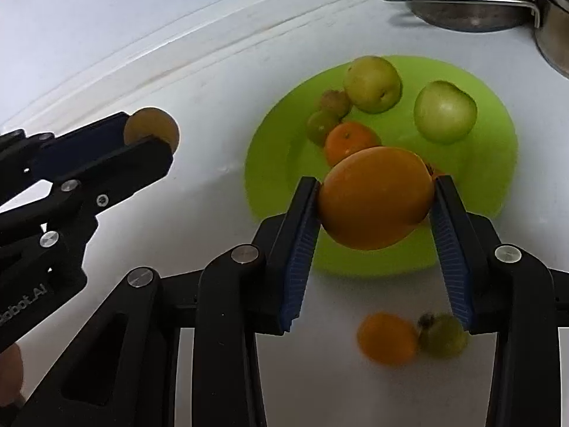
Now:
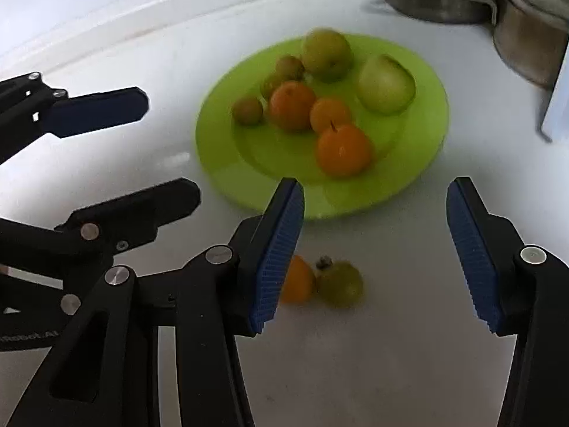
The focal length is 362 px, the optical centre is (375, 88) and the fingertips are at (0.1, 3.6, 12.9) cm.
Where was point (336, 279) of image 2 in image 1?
[441, 334]
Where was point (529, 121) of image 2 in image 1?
out of view
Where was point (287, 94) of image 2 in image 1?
[344, 137]
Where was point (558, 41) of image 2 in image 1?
out of view
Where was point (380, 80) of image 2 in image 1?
[441, 108]
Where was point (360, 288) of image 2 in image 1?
[465, 340]
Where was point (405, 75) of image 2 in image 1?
[465, 99]
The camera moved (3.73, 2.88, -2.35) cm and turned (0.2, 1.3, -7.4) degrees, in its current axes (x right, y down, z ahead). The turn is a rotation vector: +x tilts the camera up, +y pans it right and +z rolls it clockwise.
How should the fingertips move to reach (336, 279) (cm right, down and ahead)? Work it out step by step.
Same point in image 1: (441, 334)
Lens distortion: too large to triangulate
Depth by eye ≈ 18.7 cm
Right of the camera ≈ -2.2 cm
Down from the camera ≈ 11.0 cm
Offset = (right, down, depth) - fingertips = (-2.2, 11.0, 18.7) - (0.1, 3.6, 12.9) = (-2.3, 7.4, 5.8) cm
Would closing now pinch that exact spot? no
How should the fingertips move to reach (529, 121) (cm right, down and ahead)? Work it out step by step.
Same point in image 1: out of view, so can't triangulate
Depth by eye ≈ 30.9 cm
Right of the camera ≈ 14.1 cm
Down from the camera ≈ 3.0 cm
Offset = (right, down, depth) - fingertips = (14.1, 3.0, 30.9) - (0.1, 3.6, 12.9) = (14.0, -0.6, 18.0) cm
Would closing now pinch that exact spot? no
